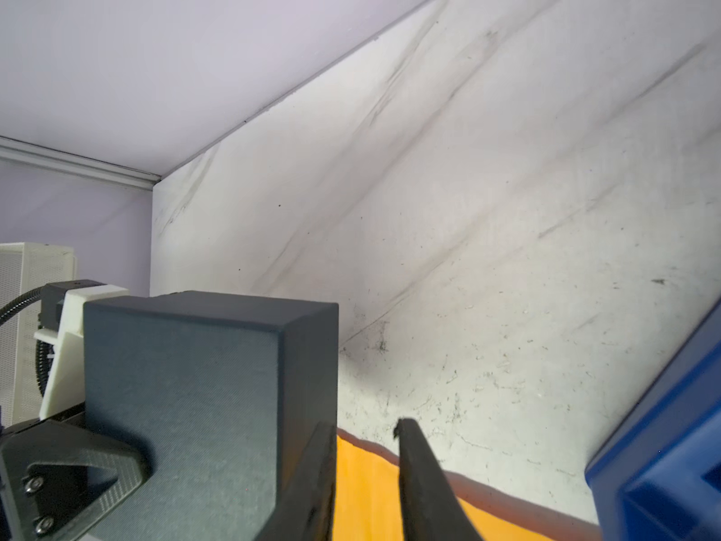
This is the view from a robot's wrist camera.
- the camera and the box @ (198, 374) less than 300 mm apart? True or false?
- true
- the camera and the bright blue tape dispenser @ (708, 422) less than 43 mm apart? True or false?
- false
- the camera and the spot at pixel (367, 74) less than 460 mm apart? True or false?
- true
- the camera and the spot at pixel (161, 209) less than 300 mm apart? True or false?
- false
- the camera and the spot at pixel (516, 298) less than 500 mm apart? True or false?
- true
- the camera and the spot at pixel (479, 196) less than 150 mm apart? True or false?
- false
